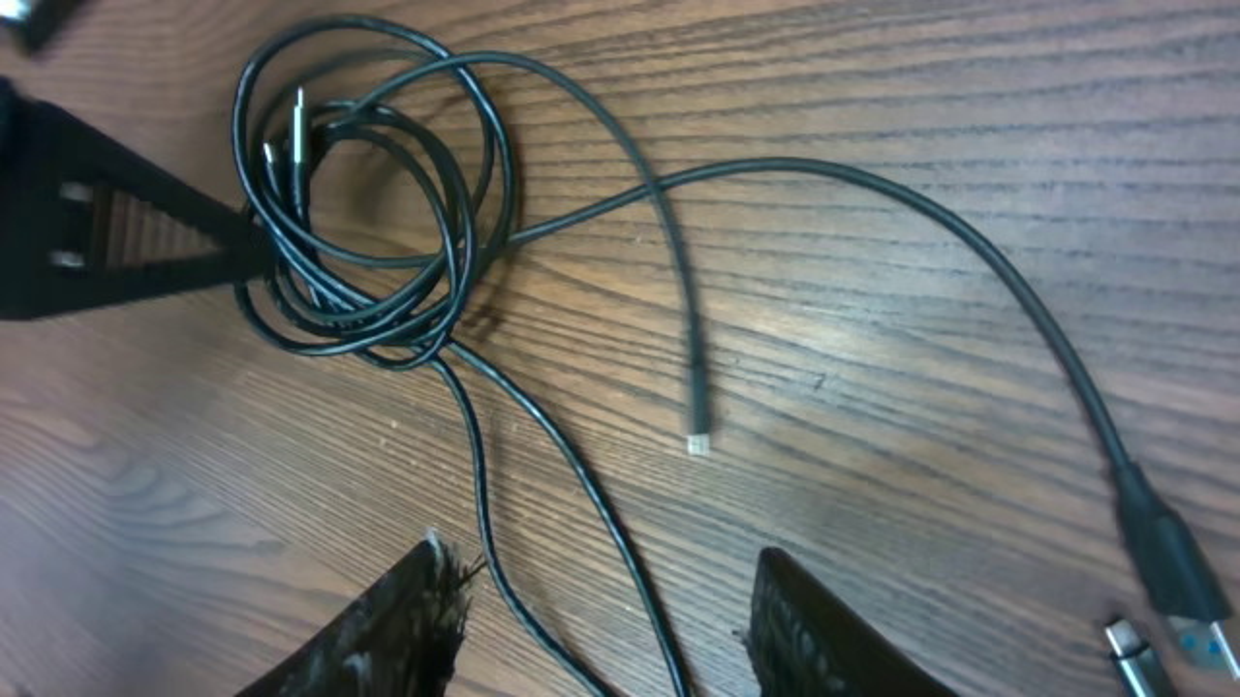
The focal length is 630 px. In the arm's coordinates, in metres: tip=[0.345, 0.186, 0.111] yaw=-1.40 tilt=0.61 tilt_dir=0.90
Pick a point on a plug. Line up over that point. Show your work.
Plug: pixel (1165, 550)
Where the gripper would land: (772, 461)
Error right in the image ~ 0.097 m
Error up in the image ~ -0.014 m
Image right, in the arm's axes = (cos(yaw), sin(yaw)) = (cos(-1.40), sin(-1.40)) = (0.170, -0.985)
Image up, in the arm's axes = (-sin(yaw), cos(yaw)) = (0.985, 0.170)
Move = error right * image right + error up * image up = 0.097 * (0.170, -0.985) + (-0.014) * (0.985, 0.170) = (0.003, -0.098) m
New position = tip + move = (0.345, 0.186) + (0.003, -0.098) = (0.348, 0.088) m
Length of the move = sqrt(0.003**2 + (-0.098)**2) = 0.098 m
Already lined up (within 0.02 m)? 0.098 >= 0.02, so no
